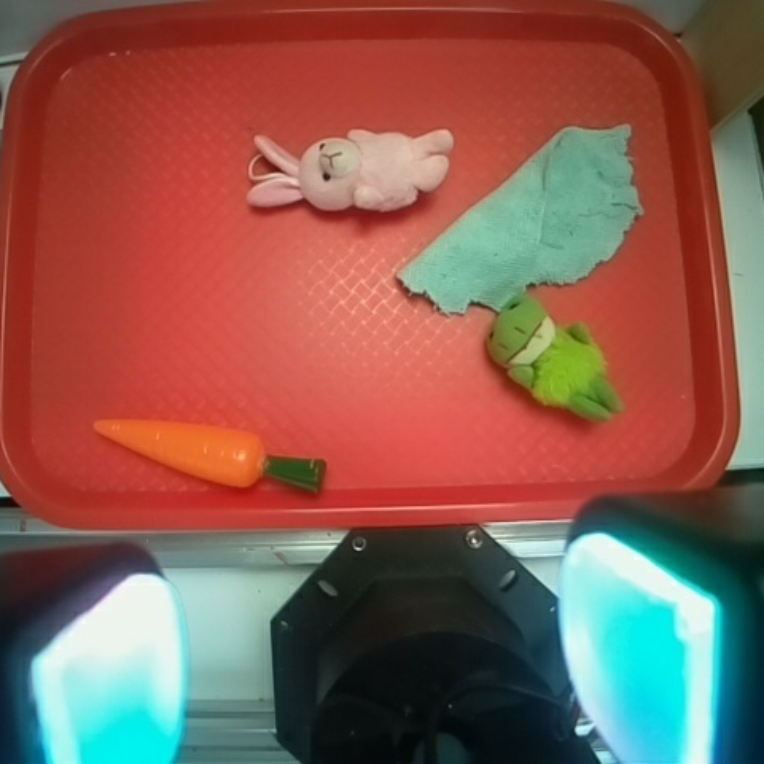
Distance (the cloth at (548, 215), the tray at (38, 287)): 29 cm
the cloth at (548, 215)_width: 7 cm
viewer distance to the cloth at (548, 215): 29 cm
